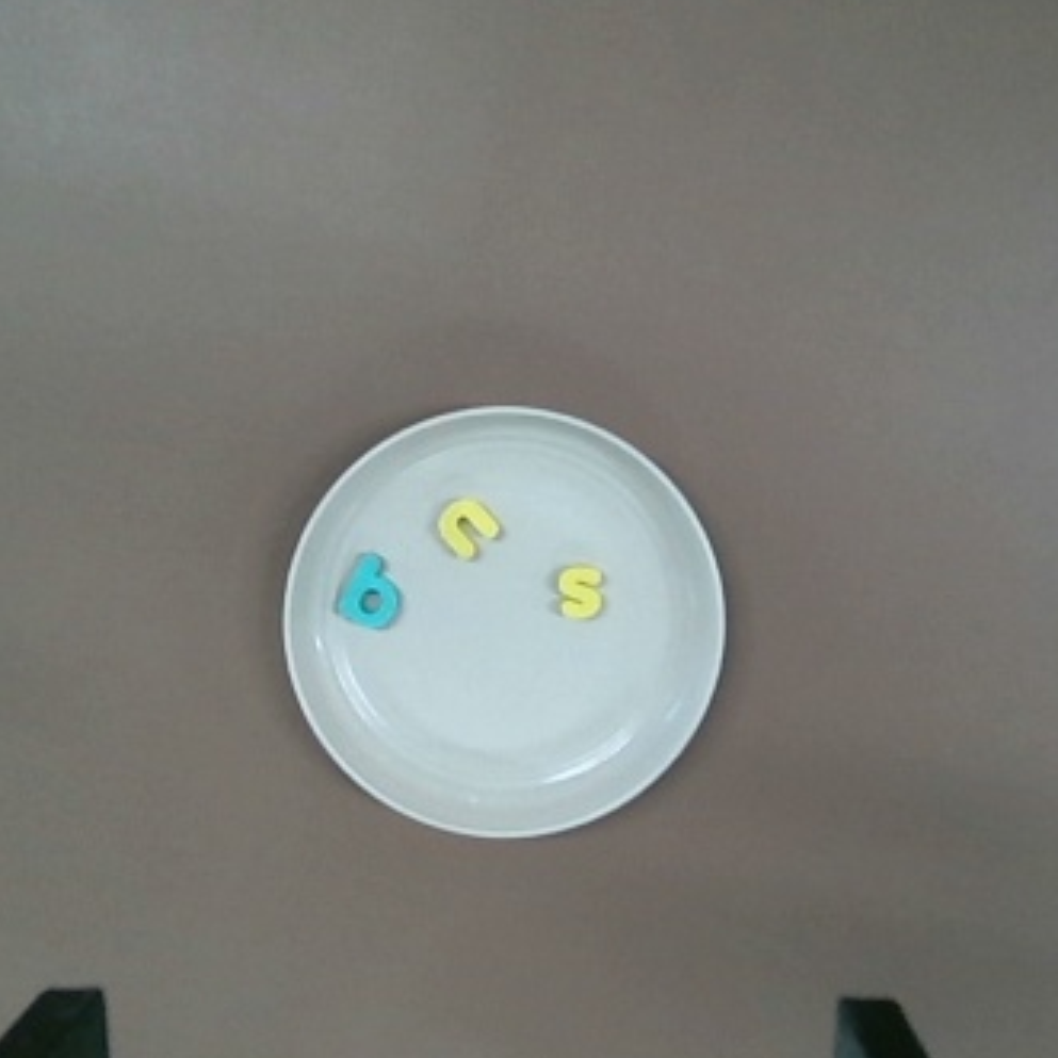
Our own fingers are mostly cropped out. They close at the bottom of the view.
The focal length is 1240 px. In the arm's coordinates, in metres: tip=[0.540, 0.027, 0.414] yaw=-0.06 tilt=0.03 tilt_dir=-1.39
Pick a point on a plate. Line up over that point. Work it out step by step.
Plate: pixel (503, 586)
Going straight down, the gripper lands at: (526, 577)
Gap right in the picture ≈ -0.011 m
Gap up in the picture ≈ -0.004 m
Picture right, in the arm's axes = (cos(yaw), sin(yaw)) = (cos(-0.06), sin(-0.06)) = (0.998, -0.060)
Picture up, in the arm's axes = (-sin(yaw), cos(yaw)) = (0.060, 0.998)
Move = gap right * picture right + gap up * picture up = -0.011 * (0.998, -0.060) + (-0.004) * (0.060, 0.998) = (-0.011, -0.003) m
New position = tip + move = (0.540, 0.027) + (-0.011, -0.003) = (0.529, 0.024) m
Length of the move = sqrt((-0.011)^2 + (-0.003)^2) = 0.011 m
Lined up to begin with (within 0.02 m)? 0.011 < 0.02, so yes
